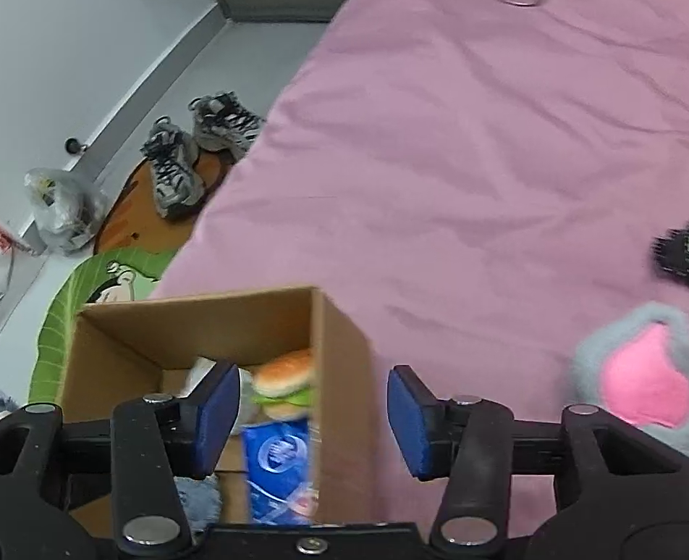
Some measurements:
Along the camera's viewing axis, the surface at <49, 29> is 106.0 cm out.
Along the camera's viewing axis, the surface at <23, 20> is 99.3 cm out.
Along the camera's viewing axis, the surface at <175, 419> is 9.8 cm out.
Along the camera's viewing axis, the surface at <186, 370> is 35.2 cm out.
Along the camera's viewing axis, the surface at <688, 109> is 33.5 cm out.
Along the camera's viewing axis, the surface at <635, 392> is 20.4 cm out.
